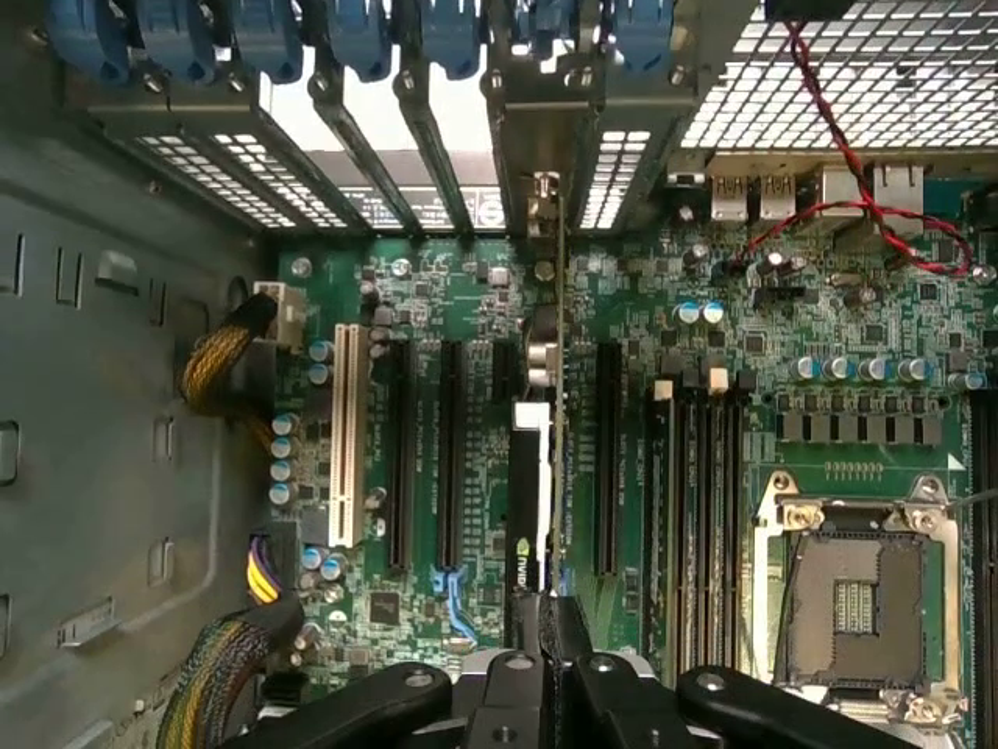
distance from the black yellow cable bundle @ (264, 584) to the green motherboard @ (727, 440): 17.7 cm.
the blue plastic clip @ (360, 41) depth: 13.0 cm.
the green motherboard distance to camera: 23.6 cm.
